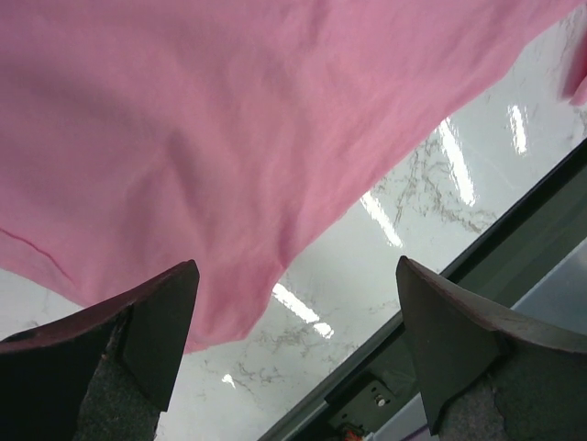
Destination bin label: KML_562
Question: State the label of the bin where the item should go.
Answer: The item should go in the bin labelled KML_562.

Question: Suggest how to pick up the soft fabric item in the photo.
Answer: Pinch an edge and lift gently.

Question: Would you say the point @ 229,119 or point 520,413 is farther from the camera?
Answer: point @ 229,119

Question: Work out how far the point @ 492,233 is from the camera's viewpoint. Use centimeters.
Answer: 35.4

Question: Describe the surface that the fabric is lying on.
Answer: A glossy white, marble-look surface.

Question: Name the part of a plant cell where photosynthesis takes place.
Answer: The chloroplast.

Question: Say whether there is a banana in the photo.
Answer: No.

